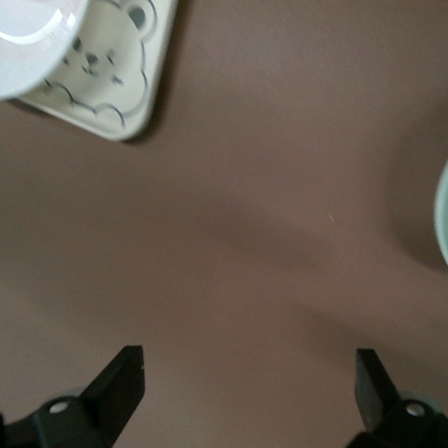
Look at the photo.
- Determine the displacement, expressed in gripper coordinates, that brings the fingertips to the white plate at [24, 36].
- 0.206 meters left, 0.205 meters up, 0.174 meters forward
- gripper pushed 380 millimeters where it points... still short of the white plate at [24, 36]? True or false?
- false
